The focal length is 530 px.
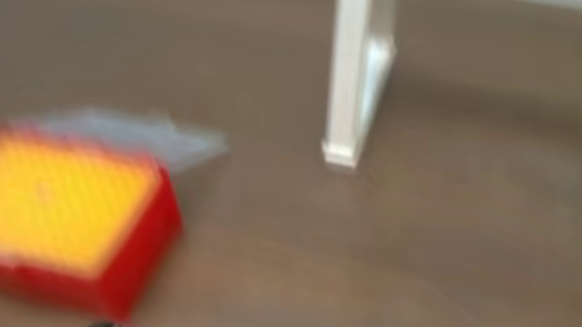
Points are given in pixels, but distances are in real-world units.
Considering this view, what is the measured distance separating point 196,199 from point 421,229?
0.554ft

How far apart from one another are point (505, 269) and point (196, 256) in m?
0.214

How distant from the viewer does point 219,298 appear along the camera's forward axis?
13.91 inches

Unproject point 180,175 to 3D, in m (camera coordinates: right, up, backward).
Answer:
(-0.083, -0.009, -0.429)

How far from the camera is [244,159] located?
0.438 meters

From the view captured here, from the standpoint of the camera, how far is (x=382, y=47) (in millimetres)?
502

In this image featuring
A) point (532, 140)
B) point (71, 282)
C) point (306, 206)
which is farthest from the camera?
point (532, 140)

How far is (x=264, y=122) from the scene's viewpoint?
1.533 feet

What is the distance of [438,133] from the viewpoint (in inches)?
17.69

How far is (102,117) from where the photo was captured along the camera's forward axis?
0.479 metres

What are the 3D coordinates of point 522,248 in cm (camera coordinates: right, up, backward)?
(16.8, -6.2, -36.4)

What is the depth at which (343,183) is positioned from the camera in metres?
0.415

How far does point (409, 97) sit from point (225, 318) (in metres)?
0.259

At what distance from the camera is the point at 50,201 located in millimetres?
340

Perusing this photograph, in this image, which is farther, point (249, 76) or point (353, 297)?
point (249, 76)

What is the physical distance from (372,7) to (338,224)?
0.155 m

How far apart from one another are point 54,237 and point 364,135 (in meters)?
0.239

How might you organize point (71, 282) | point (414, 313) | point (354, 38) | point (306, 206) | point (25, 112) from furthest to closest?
1. point (25, 112)
2. point (306, 206)
3. point (354, 38)
4. point (414, 313)
5. point (71, 282)

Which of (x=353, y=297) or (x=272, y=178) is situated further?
(x=272, y=178)

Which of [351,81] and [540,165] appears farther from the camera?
[540,165]

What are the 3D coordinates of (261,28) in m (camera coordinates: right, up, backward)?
(-0.029, 0.141, -0.567)

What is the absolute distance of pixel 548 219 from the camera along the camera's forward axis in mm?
380

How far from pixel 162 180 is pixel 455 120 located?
25.7 centimetres
